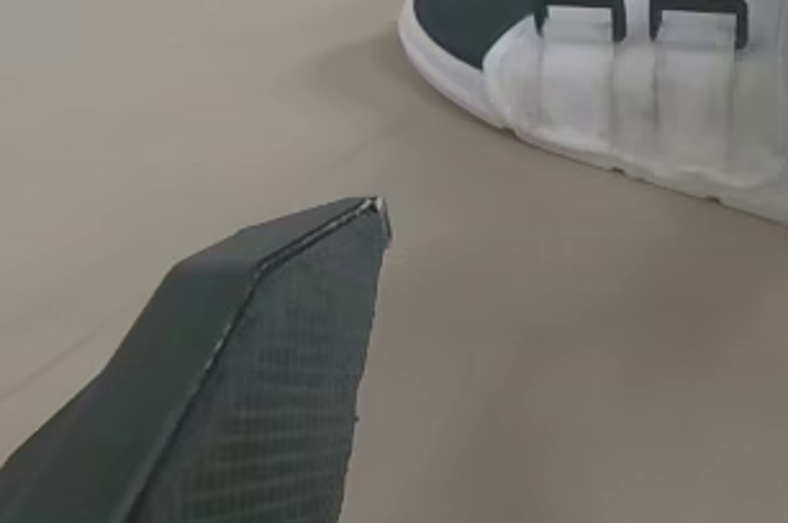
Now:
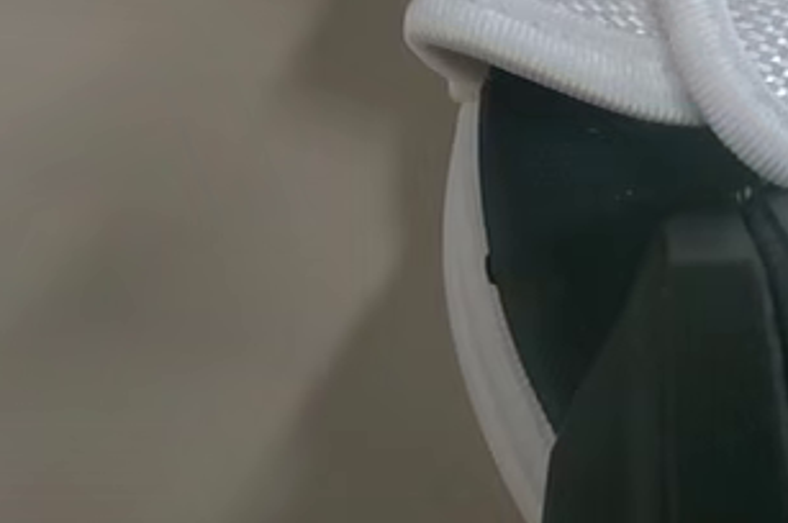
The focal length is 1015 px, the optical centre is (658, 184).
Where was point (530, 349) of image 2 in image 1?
on the gripper
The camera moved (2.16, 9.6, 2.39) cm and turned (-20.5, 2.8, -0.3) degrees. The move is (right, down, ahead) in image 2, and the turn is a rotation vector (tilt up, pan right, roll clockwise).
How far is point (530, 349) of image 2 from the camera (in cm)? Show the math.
In image 1: it moves with the camera, so can't triangulate
Depth by eye ≈ 9.5 cm
